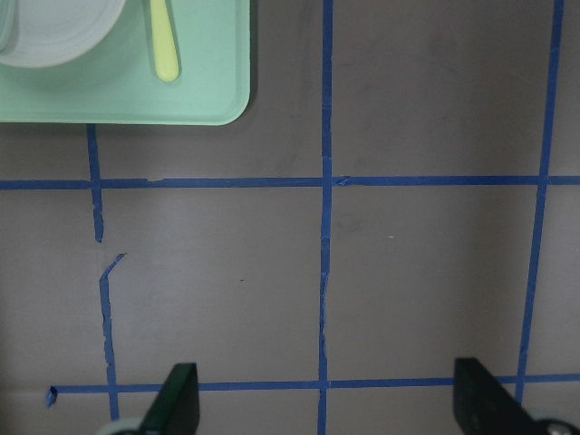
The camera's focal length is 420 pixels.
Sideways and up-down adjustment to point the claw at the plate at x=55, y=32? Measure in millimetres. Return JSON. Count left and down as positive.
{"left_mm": 242, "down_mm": -211}

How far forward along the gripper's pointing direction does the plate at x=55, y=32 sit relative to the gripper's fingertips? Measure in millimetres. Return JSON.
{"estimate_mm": 264}

